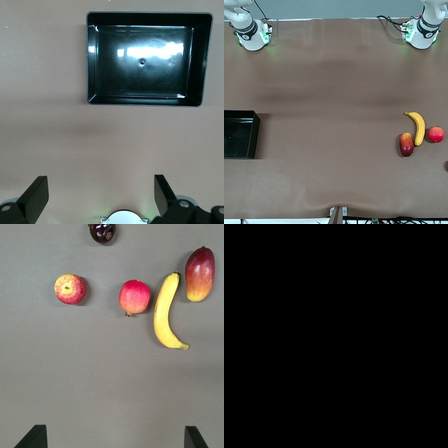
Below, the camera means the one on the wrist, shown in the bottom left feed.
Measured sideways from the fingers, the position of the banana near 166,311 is 96mm right.
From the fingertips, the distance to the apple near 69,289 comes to 449mm.
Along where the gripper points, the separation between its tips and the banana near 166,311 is 416mm.
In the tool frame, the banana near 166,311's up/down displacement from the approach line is 120mm up.
